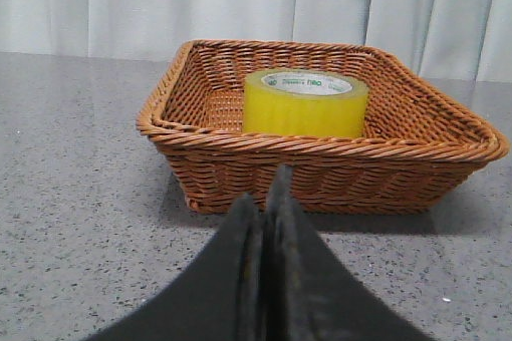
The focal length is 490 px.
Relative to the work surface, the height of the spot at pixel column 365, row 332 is 12.4 centimeters.
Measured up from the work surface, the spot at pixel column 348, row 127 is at 4.0 centimeters.
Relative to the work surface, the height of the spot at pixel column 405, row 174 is 4.4 centimeters.
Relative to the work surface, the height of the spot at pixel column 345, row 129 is 3.8 centimeters.
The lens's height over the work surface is 17.0 centimeters.
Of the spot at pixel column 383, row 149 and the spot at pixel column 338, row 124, the spot at pixel column 338, row 124 is lower.
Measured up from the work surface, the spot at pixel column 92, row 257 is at 0.0 centimeters.
